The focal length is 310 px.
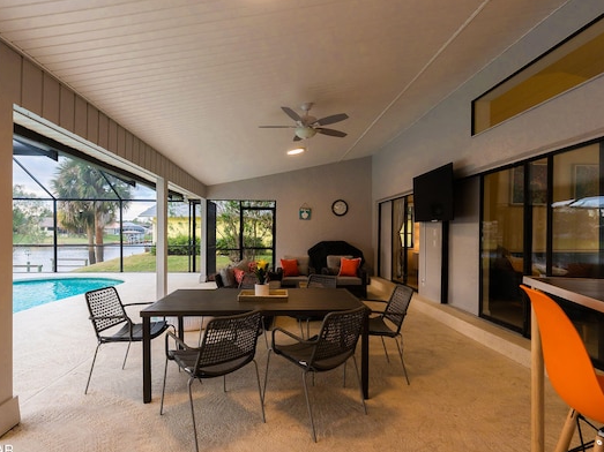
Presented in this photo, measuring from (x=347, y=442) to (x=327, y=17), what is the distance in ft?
9.44

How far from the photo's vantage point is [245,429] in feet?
6.88

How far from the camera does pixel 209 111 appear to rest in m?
3.52

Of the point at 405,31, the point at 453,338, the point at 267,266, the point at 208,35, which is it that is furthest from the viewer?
the point at 267,266

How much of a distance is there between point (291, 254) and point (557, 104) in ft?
20.5

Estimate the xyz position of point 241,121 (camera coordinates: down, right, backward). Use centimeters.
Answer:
(-136, -79, -405)

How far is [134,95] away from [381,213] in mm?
6313

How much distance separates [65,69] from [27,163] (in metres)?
8.47

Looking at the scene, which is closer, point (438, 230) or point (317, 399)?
point (317, 399)

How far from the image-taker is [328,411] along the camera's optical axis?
2.35 meters

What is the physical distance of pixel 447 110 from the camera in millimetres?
4928

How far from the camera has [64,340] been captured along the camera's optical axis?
369 centimetres

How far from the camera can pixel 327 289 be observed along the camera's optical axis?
3.37m

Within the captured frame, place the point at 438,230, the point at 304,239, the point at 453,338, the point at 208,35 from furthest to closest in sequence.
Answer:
1. the point at 304,239
2. the point at 438,230
3. the point at 453,338
4. the point at 208,35

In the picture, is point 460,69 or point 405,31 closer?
point 405,31

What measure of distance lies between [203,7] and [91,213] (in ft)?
32.6

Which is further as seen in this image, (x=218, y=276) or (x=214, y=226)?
(x=214, y=226)

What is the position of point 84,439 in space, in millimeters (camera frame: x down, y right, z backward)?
(1375, -1396, -1943)

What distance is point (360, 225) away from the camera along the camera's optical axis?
27.6 feet

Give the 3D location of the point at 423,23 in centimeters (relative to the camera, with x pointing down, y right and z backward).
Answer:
(-170, 101, -266)

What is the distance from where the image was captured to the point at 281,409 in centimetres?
235

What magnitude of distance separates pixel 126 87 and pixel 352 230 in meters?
6.52

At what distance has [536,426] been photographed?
1.31 metres
